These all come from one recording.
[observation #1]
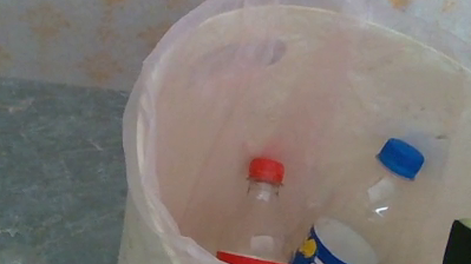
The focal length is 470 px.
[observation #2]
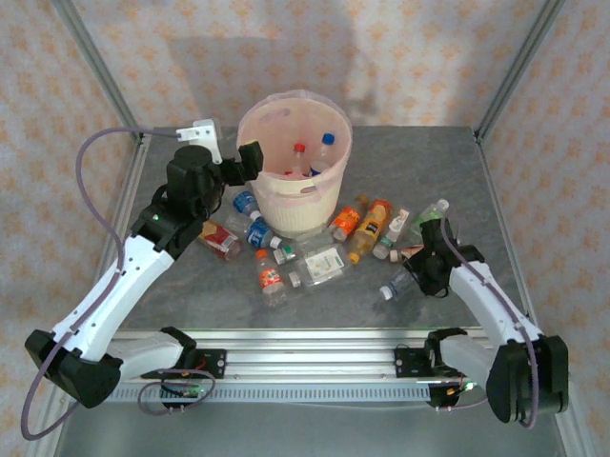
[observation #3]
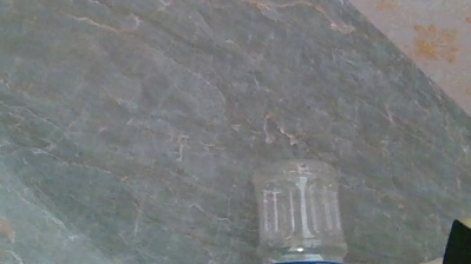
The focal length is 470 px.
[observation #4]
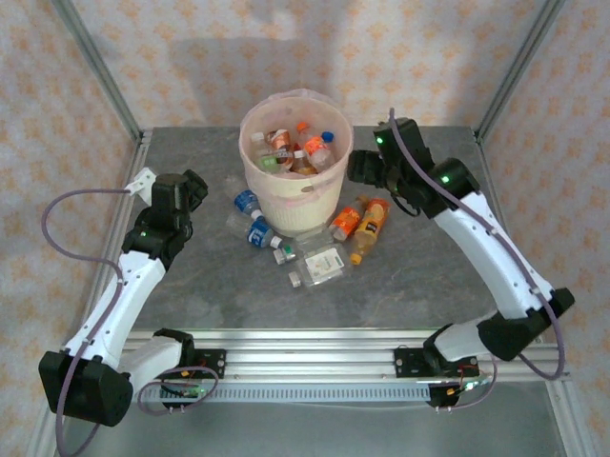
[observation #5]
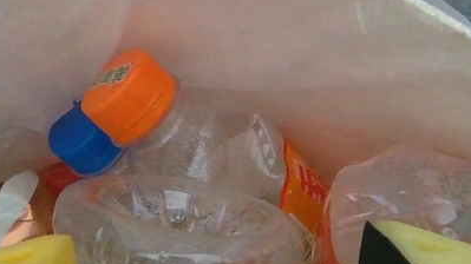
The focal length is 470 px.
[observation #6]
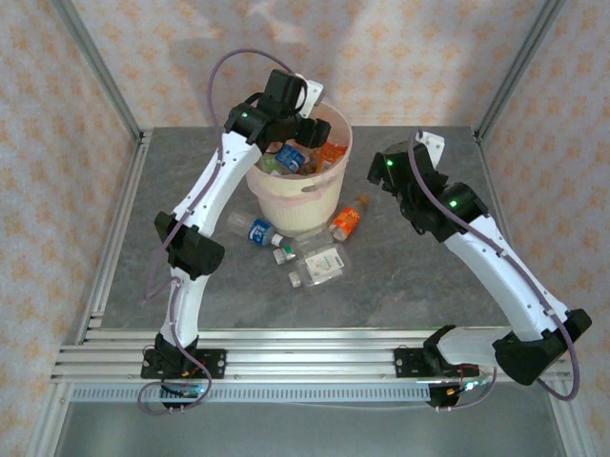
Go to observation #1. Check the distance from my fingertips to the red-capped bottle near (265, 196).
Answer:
~31.2 cm.
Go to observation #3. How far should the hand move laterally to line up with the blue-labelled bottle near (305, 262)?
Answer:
5.9 cm right.
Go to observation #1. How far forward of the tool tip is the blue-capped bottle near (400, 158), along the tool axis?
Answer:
~21.5 cm.
